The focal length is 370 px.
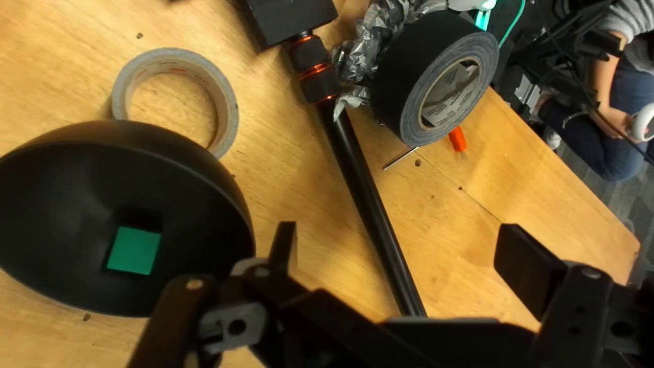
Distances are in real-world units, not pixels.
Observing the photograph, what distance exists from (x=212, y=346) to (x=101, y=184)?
0.237m

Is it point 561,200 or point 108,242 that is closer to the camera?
point 108,242

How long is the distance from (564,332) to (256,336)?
0.271ft

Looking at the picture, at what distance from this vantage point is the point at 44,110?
11.53 inches

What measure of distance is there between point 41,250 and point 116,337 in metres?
0.098

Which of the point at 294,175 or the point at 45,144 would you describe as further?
the point at 294,175

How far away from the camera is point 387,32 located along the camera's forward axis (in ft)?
1.195

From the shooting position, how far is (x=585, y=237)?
616mm

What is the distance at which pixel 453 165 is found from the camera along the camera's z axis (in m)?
0.482

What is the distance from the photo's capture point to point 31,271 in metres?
0.260

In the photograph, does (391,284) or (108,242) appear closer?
(108,242)

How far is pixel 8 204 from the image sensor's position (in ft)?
0.784

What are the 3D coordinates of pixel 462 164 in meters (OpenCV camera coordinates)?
(0.174, -0.028, 0.489)

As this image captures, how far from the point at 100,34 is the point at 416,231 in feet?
1.241

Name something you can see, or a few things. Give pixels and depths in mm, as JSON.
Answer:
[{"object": "green square", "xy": [134, 250], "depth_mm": 297}]

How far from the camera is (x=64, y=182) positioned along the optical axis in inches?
10.80

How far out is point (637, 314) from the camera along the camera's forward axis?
4.38 inches

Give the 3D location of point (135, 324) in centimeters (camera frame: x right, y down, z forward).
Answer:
(-16.7, 12.0, 32.4)
